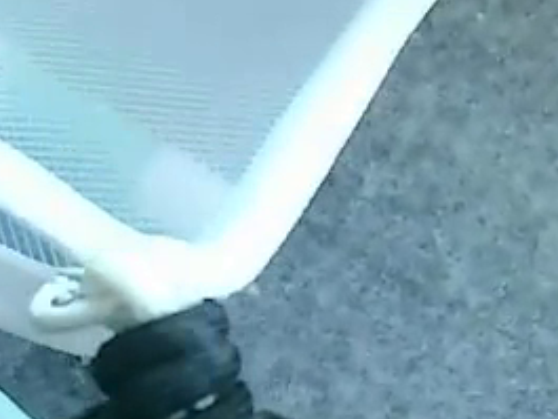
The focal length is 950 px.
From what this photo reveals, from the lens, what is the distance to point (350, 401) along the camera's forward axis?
0.810 ft

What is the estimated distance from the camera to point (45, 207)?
0.434 ft

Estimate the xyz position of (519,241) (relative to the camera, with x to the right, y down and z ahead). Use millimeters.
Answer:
(67, 9, 270)

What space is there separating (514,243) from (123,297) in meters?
0.171

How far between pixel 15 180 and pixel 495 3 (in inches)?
7.80

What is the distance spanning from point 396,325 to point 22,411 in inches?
3.94

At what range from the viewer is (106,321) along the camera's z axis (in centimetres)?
12.2

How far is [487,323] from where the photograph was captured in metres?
0.260

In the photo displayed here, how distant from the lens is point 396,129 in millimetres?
274

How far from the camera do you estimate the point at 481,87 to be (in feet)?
0.929

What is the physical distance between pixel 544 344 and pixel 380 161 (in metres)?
0.067

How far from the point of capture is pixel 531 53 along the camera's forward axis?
289 mm

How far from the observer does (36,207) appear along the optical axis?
0.132 m

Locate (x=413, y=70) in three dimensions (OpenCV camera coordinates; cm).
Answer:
(3.9, -4.1, 28.1)

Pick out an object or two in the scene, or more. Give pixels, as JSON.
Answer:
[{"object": "pouch", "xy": [104, 15]}]
